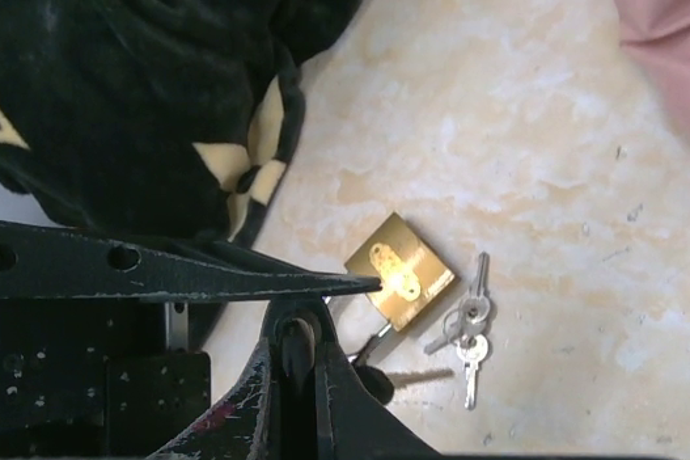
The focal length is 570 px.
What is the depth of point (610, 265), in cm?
30.1
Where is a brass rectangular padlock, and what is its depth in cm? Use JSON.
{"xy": [394, 256], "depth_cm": 36.1}
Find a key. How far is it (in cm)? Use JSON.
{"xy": [472, 351], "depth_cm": 32.9}
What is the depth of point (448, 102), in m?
0.392
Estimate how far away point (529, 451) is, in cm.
29.7
